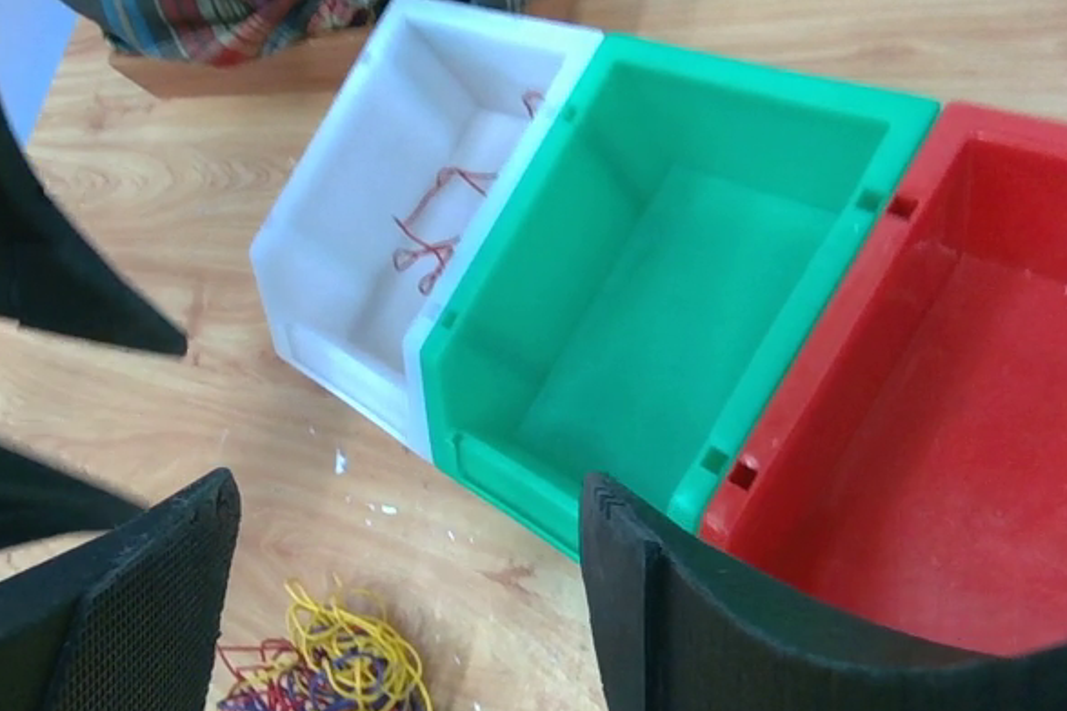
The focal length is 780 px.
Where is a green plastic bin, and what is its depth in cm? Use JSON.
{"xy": [697, 200], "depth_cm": 33.8}
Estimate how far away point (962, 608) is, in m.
0.250
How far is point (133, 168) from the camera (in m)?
0.596
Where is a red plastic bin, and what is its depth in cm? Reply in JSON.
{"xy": [971, 488], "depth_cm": 25.7}
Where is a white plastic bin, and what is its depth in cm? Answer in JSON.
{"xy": [457, 88], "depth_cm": 40.2}
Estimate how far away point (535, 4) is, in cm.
37.3
